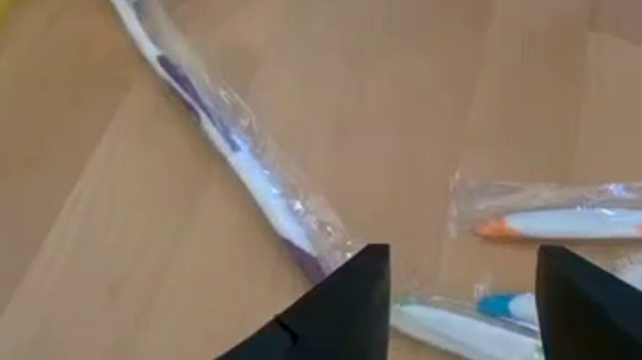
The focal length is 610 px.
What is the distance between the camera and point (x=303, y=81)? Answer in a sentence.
Point (x=303, y=81) sits 264 mm from the camera.
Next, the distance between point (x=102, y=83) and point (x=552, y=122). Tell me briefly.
Straight-line distance, point (x=102, y=83) to point (x=552, y=122): 190 mm.
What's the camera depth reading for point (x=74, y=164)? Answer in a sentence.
The distance between the lens and point (x=74, y=164) is 248 mm.
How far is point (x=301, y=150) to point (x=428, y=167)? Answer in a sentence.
The actual distance between point (x=301, y=150) and point (x=428, y=167) is close to 52 mm.
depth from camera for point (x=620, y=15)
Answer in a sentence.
Measured from the camera, point (x=620, y=15) is 278 mm away.
